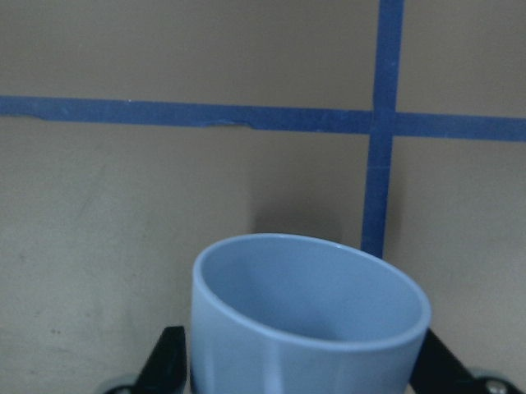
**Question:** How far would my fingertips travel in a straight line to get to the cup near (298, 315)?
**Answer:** 0.9 cm.

